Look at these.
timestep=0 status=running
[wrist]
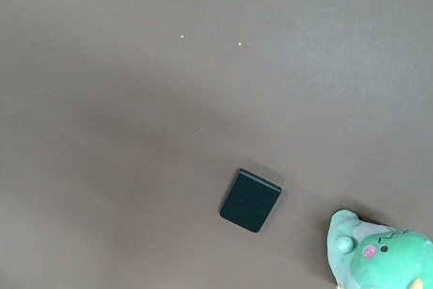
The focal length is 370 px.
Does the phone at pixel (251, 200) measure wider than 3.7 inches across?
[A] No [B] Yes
[A] No
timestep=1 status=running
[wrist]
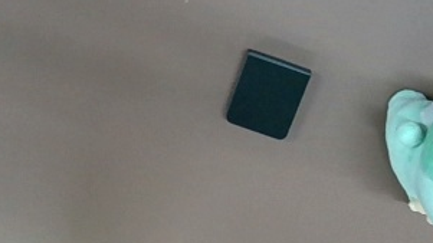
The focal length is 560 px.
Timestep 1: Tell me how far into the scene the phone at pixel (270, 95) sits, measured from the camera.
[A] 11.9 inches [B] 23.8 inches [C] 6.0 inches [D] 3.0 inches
[B] 23.8 inches
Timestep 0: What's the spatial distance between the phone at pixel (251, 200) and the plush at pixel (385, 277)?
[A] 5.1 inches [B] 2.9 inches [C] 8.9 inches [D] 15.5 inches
[C] 8.9 inches
